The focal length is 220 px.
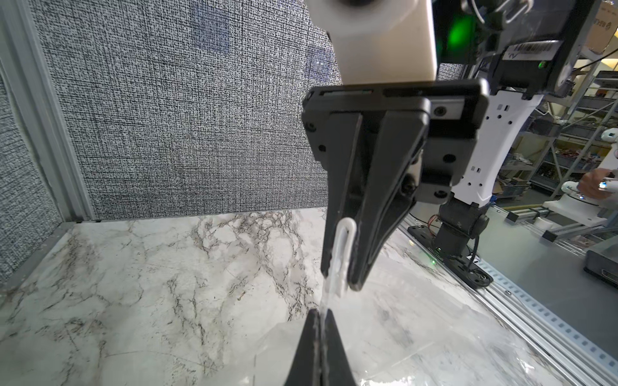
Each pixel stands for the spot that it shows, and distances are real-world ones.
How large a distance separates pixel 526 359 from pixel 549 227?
0.702 metres

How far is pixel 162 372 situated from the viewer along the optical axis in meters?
0.232

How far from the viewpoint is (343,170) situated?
0.108 meters

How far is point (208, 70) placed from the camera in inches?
17.20

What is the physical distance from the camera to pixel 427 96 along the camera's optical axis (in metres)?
0.105

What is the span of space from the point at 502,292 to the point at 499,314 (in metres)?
0.073

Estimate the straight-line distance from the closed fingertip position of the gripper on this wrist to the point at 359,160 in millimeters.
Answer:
72

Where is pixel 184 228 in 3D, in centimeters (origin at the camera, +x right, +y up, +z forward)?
(-26.4, -6.0, 43.2)

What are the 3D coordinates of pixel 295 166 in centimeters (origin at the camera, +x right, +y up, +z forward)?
(-5.5, 8.1, 61.1)

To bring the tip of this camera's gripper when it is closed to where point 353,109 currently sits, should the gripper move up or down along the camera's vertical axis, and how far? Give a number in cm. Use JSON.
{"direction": "up", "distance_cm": 9.2}

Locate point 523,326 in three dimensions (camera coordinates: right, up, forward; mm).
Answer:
(368, -216, 381)

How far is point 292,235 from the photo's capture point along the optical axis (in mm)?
476

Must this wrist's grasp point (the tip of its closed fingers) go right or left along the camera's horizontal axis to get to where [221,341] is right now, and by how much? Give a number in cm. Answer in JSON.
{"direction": "left", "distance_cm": 11.8}

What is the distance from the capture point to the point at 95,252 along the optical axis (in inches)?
13.50

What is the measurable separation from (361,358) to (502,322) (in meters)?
0.290

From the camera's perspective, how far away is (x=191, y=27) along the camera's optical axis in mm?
399

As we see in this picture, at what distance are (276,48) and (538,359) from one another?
702 millimetres

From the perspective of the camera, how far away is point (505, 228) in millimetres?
719

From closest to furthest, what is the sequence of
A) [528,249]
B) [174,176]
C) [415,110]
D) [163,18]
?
[415,110] < [163,18] < [174,176] < [528,249]

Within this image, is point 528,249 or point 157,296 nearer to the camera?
point 157,296

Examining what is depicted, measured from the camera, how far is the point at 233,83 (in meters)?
0.464

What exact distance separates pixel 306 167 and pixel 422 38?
0.542 m

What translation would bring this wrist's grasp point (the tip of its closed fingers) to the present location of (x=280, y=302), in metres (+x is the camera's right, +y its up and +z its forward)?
(-0.054, -0.102, 0.238)

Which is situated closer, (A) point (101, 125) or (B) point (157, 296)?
(B) point (157, 296)

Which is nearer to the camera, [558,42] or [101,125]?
[558,42]

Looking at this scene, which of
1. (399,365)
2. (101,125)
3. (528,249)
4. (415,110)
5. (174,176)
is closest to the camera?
(415,110)

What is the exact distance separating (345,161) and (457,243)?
1.581 feet
